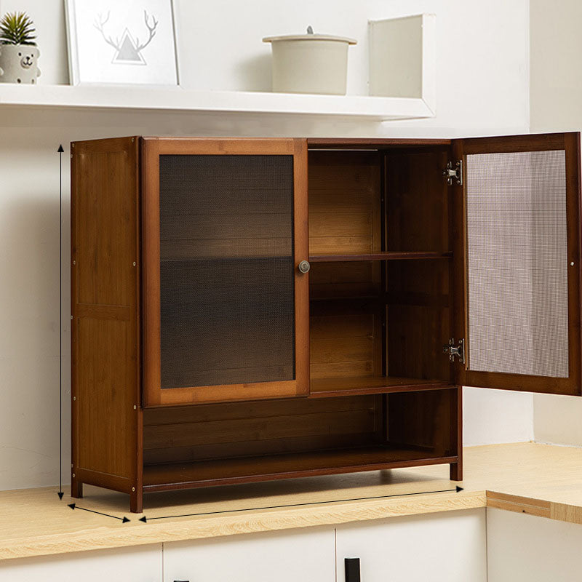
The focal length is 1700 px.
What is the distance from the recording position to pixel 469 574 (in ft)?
15.1

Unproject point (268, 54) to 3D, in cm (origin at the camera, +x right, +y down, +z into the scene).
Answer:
(-7, -72, 521)

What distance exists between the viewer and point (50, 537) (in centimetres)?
383

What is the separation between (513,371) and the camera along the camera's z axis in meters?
4.60

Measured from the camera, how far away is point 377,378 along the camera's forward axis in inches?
202

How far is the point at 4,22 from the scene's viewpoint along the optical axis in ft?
14.8

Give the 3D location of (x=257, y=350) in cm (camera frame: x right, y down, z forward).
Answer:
(-9, 15, 433)

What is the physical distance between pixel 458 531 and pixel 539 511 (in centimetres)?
33

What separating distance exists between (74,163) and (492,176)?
3.68 feet

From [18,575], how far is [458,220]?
5.37 feet

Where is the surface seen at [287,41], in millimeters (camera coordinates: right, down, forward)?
(-9, -711, 4860)

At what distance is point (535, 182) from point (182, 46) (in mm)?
1174

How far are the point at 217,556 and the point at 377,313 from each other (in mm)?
1394

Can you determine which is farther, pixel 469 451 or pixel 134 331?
pixel 469 451

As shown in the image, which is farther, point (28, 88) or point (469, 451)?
point (469, 451)

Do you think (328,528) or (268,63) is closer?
(328,528)

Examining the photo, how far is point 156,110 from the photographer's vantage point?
16.2 ft

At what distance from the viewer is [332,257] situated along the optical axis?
14.8ft

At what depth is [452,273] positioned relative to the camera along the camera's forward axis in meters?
4.78

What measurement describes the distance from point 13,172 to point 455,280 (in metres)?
1.26

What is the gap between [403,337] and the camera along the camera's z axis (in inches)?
203
